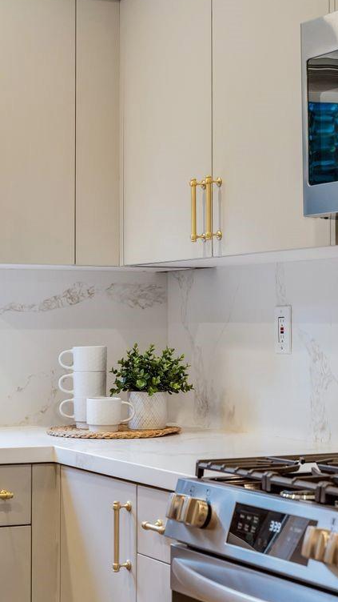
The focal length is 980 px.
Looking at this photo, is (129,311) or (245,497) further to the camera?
(129,311)

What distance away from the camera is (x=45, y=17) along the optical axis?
2.72 metres

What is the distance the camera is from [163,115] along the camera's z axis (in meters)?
2.57

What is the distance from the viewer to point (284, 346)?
8.31 ft

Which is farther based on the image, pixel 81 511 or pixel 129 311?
pixel 129 311

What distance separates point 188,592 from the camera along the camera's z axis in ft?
5.68

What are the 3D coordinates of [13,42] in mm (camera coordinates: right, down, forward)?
(-424, -705, 2679)

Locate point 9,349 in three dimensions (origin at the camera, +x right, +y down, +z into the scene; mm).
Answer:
(-478, 145, 2946)

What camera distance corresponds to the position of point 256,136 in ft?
7.15

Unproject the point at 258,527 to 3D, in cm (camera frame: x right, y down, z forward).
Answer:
(14, 35, 154)

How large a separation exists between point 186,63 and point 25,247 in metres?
0.66

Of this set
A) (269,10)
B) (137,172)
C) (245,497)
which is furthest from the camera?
(137,172)

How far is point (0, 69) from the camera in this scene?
105 inches

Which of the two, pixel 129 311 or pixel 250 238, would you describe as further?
pixel 129 311

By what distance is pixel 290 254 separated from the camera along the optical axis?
7.49 feet

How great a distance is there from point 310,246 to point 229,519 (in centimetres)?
63

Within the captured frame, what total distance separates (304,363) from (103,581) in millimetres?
721

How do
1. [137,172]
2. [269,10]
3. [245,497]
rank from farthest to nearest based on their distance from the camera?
1. [137,172]
2. [269,10]
3. [245,497]

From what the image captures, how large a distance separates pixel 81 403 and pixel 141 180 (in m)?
0.66

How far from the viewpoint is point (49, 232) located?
2.71m

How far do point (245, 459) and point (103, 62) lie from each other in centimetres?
137

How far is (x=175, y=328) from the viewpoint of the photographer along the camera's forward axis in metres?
3.08

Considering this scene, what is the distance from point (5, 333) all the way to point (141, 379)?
0.48 m
